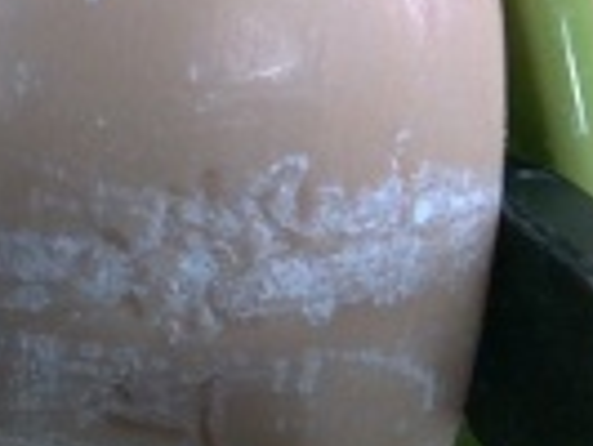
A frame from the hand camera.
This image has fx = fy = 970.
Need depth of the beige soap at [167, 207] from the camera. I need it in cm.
7.0 centimetres
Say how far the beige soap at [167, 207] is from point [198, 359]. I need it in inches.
0.5 inches
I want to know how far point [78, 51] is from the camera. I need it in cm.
6.6 centimetres
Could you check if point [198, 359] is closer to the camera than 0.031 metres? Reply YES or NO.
NO
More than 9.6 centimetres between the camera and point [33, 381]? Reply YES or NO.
NO
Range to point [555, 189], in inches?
3.6 inches
